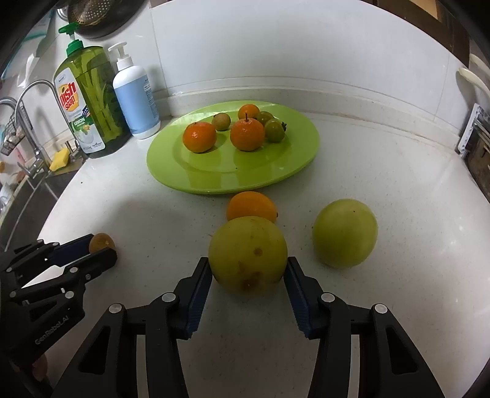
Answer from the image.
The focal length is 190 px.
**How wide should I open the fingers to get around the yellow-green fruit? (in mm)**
46

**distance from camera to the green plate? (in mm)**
200

